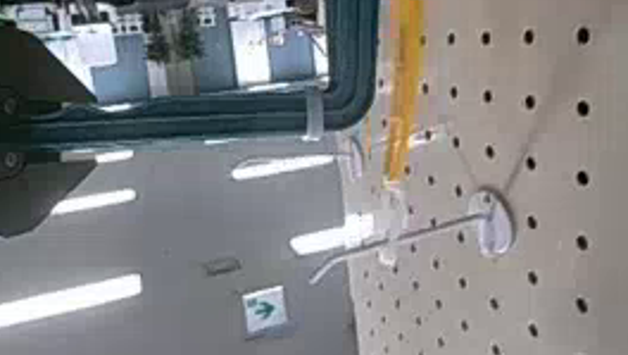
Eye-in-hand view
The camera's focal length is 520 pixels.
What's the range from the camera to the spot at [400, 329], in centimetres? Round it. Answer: 42
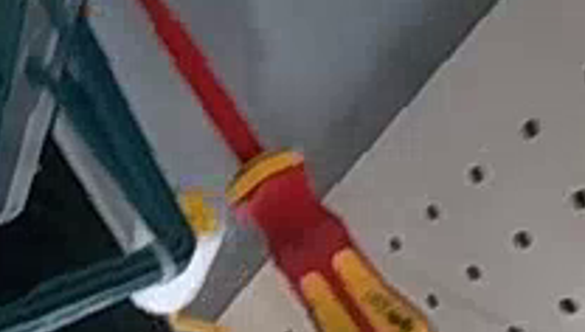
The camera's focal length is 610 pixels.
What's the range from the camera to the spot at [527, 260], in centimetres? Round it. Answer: 21
